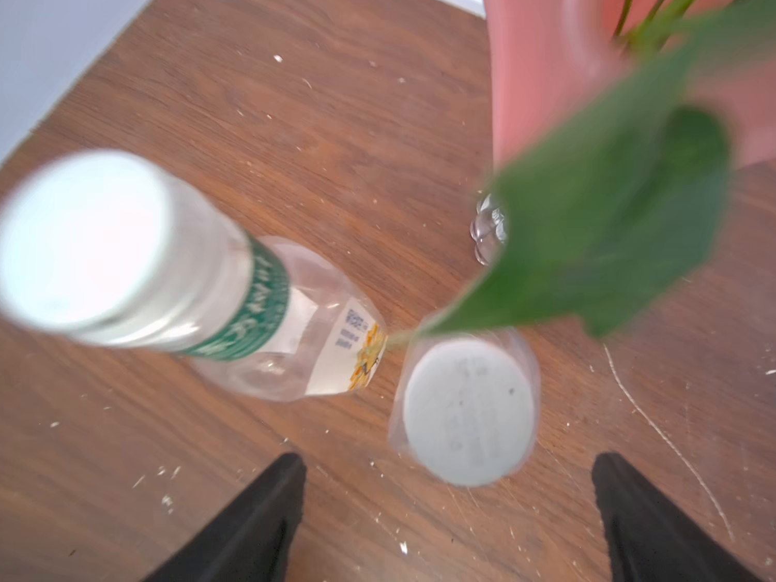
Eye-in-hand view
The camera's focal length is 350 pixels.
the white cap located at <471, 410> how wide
Best guess: 1.7 inches.
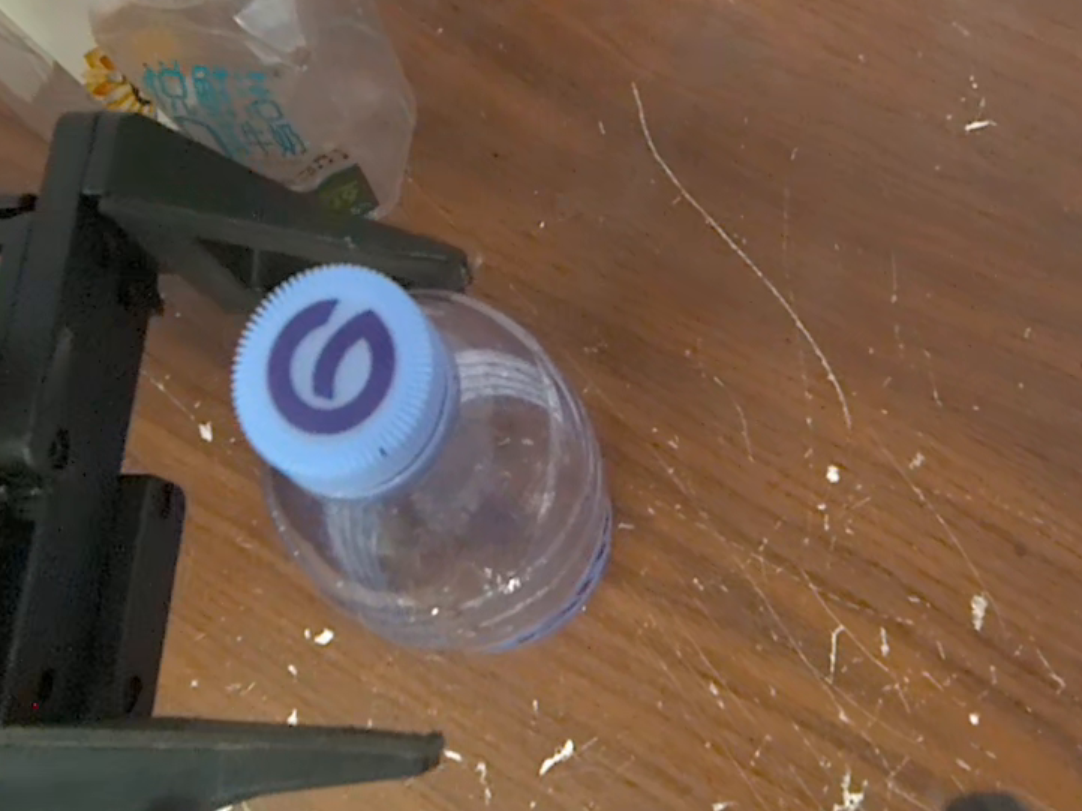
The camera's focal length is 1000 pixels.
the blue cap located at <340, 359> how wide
Best guess: 1.4 inches.
